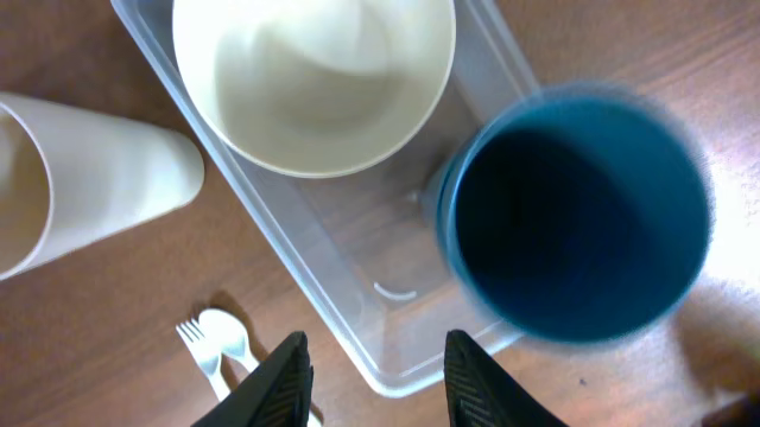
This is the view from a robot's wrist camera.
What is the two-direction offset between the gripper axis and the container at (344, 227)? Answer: The sideways and vertical offset from the gripper's axis to the container at (344, 227) is 32 mm to the left and 88 mm down.
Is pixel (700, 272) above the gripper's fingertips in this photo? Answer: Yes.
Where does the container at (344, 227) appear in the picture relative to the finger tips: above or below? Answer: In the picture, the container at (344, 227) is above the finger tips.
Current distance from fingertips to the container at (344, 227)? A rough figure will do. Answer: I'd put it at 248 mm.
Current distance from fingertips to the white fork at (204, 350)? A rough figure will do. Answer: I'd put it at 321 mm.
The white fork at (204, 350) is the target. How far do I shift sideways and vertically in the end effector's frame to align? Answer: Go 164 mm to the left and 198 mm down.
